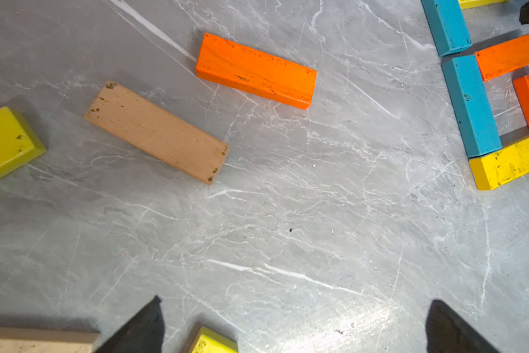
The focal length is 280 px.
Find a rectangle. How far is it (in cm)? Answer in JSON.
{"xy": [125, 114], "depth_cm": 18.5}
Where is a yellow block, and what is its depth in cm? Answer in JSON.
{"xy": [1, 133], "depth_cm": 16.7}
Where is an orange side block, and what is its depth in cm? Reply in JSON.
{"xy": [512, 54], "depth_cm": 28.6}
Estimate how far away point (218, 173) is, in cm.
20.7
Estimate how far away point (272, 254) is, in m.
0.210
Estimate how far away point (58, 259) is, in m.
0.177
